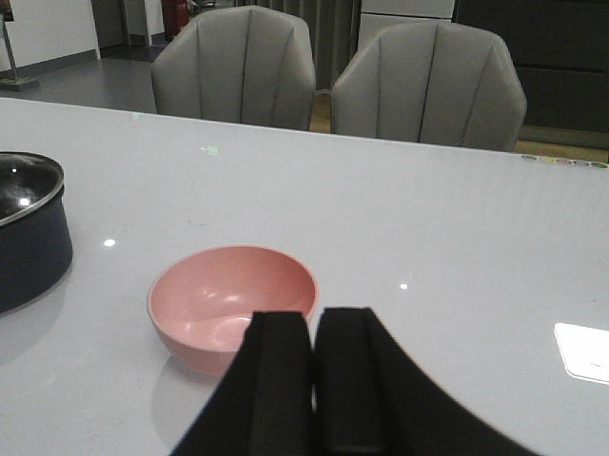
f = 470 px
- the point at (493, 325) to the point at (475, 172) dist (cm): 37
- the point at (193, 347) to the point at (44, 242) dist (cm): 20
- the point at (279, 248) to the point at (220, 46) dist (cm): 100
- the point at (381, 144) depth (from camera) (cm): 85
